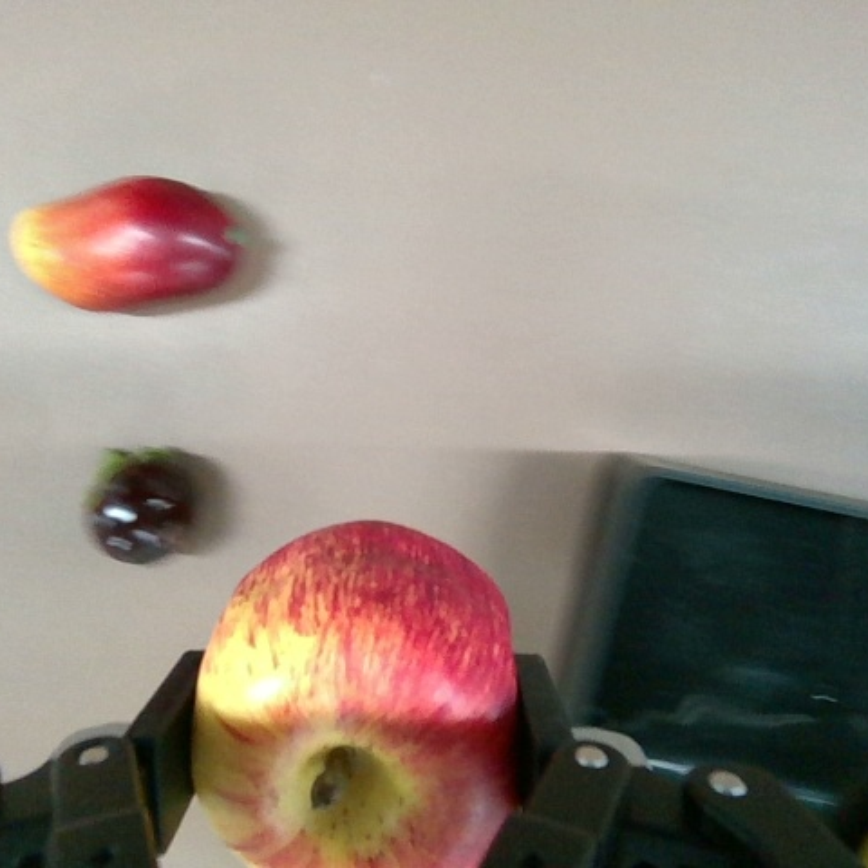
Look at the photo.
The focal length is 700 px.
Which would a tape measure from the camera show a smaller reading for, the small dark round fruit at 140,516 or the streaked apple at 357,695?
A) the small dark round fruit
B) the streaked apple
B
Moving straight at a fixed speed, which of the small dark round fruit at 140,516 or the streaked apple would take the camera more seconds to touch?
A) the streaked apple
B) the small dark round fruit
B
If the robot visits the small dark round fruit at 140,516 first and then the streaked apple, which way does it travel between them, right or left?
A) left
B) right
B
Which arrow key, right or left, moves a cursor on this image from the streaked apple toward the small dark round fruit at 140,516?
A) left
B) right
A
